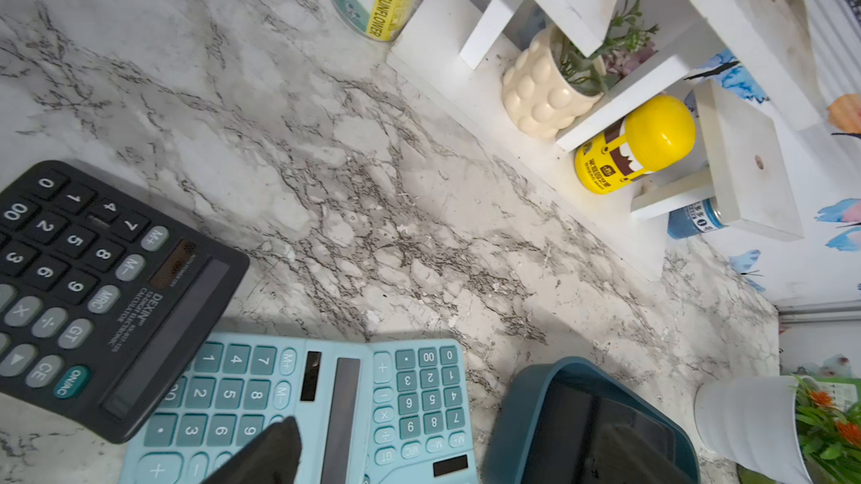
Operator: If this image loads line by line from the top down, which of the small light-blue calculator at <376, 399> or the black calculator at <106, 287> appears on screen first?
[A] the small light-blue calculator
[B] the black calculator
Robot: B
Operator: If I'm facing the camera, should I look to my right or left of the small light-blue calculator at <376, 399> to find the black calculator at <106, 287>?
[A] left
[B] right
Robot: B
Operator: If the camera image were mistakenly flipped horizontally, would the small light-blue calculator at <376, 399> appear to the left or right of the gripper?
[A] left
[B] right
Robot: B
